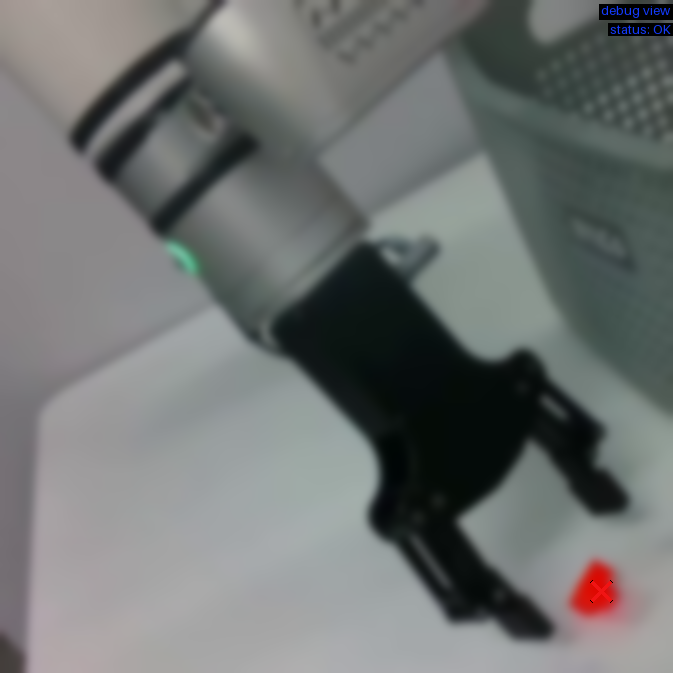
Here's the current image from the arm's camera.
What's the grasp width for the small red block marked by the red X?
approximately 1.5 cm
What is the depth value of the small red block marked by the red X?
approximately 36.8 cm
